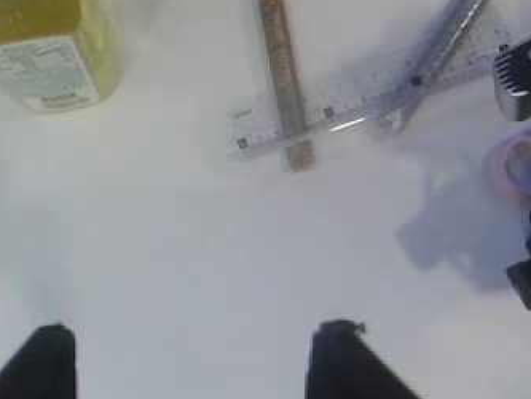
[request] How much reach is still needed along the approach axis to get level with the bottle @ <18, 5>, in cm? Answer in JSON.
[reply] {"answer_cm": 20.5}
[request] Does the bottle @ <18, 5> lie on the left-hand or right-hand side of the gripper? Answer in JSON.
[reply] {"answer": "left"}
